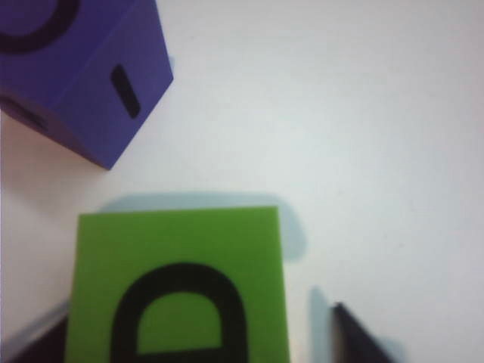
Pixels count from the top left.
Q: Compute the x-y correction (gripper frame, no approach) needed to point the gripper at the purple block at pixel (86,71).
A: Move 3.8 centimetres to the left and 5.7 centimetres up.
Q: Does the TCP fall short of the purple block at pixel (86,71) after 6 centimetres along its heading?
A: No.
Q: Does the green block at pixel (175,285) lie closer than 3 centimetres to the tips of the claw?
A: Yes.
